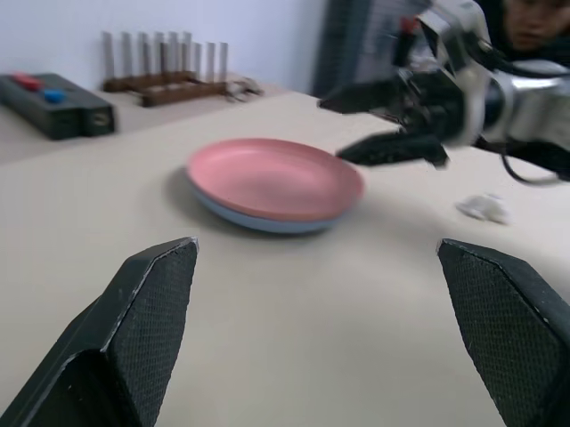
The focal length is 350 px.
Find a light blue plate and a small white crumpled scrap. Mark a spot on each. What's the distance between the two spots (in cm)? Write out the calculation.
Light blue plate: pixel (267, 225), depth ~ 30.7 cm
Small white crumpled scrap: pixel (482, 207), depth ~ 44.5 cm
Difference across the image ~ 26.8 cm
Depth difference = 44.5 - 30.7 = 13.8 cm
Straight-line distance = sqrt(difference across the image**2 + depth difference**2) = sqrt(26.8**2 + 13.8**2) = 30.1 cm
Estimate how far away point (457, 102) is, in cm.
28.0
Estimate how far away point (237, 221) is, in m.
0.311
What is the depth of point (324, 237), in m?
0.341
